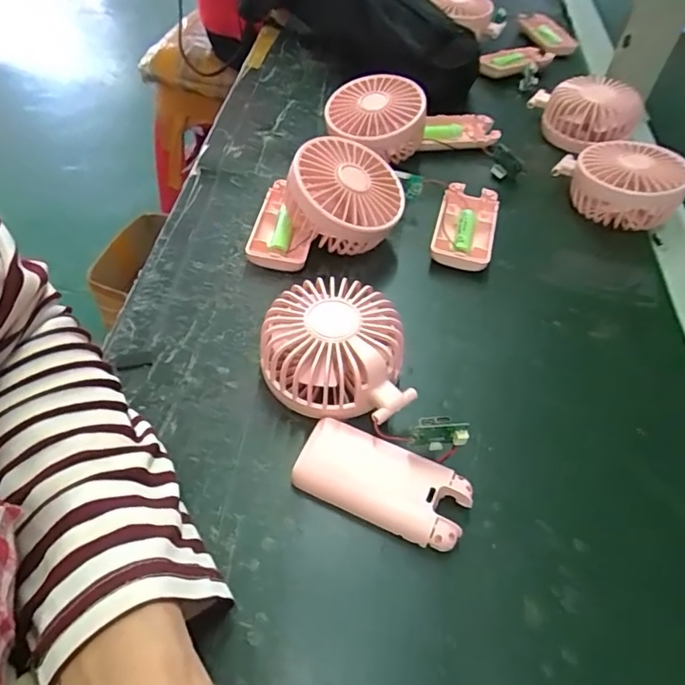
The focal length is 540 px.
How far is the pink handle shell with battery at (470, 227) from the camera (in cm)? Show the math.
Endpoints: (485, 187), (467, 271)
Physical size ~ 7.0 cm
Size in the image = sqrt((485 - 467)**2 + (271 - 187)**2) = 86 px
Distance = focal length * physical size / size in the image = 540 * 7.0 / 86 = 44.0 cm
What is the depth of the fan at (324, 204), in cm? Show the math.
Endpoints: (259, 210), (404, 210)
Physical size ~ 11.1 cm
Size in the image = 404 - 259 = 145 px
Distance = focal length * physical size / size in the image = 540 * 11.1 / 145 = 41.3 cm
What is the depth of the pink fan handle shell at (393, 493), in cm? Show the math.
Endpoints: (297, 457), (461, 530)
Physical size ~ 10.0 cm
Size in the image = sqrt((461 - 297)**2 + (530 - 457)**2) = 180 px
Distance = focal length * physical size / size in the image = 540 * 10.0 / 180 = 30.0 cm
